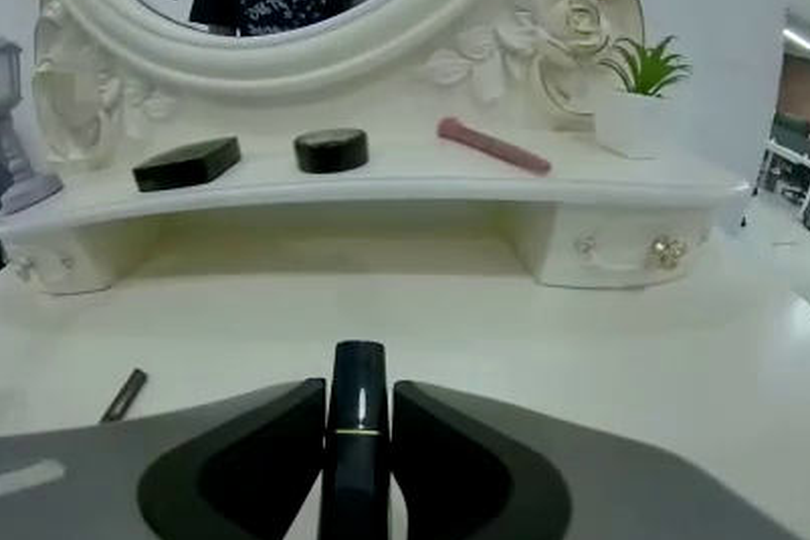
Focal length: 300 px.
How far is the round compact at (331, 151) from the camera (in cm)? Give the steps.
True size ≈ 4.4 cm
Edge pixels: (296, 155), (367, 147)
Size in pixels = √((367 − 296)² + (155 − 147)²) = 71 px
Depth = focal length × true size / size in pixels = 300 × 4.4 / 71 = 18.6 cm
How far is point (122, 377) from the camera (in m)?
0.161
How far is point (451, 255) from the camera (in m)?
0.252
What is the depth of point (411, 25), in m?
0.208
